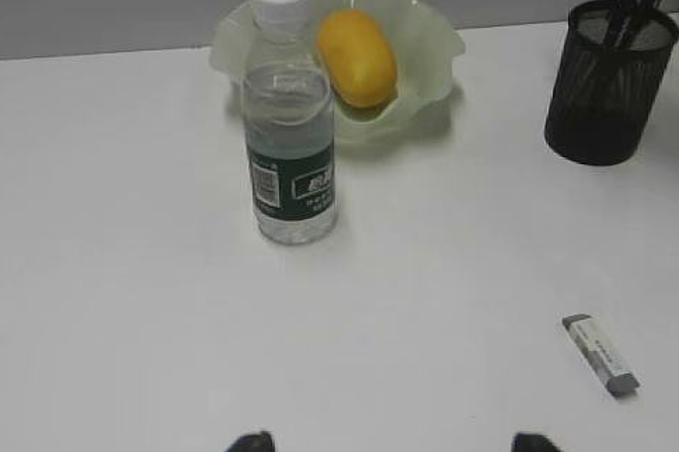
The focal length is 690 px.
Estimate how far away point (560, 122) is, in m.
0.56
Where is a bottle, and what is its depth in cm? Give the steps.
Location: (285, 91)
Edges: (243, 116), (333, 113)
Size in the image = √((333 - 243)² + (116 - 113)²) = 90 px
Actual size ≈ 5.5 cm
Distance = focal length × actual size / size in the image = 690 × 5.5 / 90 = 42.2 cm
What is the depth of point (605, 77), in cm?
51.4
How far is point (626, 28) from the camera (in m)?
0.54
